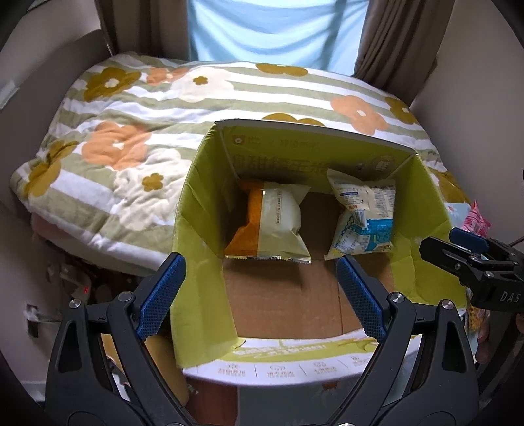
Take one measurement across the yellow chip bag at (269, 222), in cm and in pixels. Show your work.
Actual size ~ 9.8 cm
Edge pixels: (267, 258), (272, 182)
Apparent size = sqrt((272 - 267)**2 + (258 - 182)**2) = 76 px
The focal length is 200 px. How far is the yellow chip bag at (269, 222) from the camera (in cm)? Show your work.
Depth = focal length * actual size / apparent size = 200 * 9.8 / 76 = 25.8 cm
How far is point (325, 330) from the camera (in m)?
0.225
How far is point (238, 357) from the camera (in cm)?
15.5
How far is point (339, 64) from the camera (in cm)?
107.9
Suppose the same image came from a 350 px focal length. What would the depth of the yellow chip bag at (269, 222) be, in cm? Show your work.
Depth = focal length * actual size / apparent size = 350 * 9.8 / 76 = 45.1 cm
